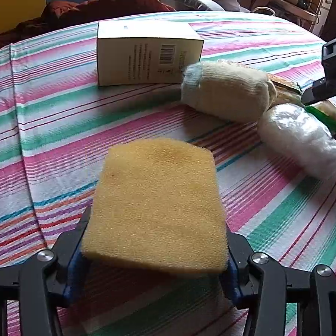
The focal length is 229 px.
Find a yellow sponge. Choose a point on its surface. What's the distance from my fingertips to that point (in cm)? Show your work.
Where the fingertips would meet: at (151, 212), depth ≈ 13.1 cm
Yellow sponge: at (157, 209), depth ≈ 8.6 cm
Ahead = object depth - fingertip depth = 8.6 - 13.1 = -4.5 cm
Right of the fingertips ≈ 0.2 cm
Down from the fingertips ≈ -1.3 cm
Distance = √(ahead² + right² + down²) = √((-4.5)² + 0.2² + (-1.3)²) = 4.7 cm
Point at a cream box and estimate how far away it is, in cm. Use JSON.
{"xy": [149, 55], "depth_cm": 19.2}
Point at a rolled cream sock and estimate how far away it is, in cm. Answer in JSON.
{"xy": [227, 91], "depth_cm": 15.7}
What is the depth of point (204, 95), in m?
0.164
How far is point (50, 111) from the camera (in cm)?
17.8
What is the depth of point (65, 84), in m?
0.206
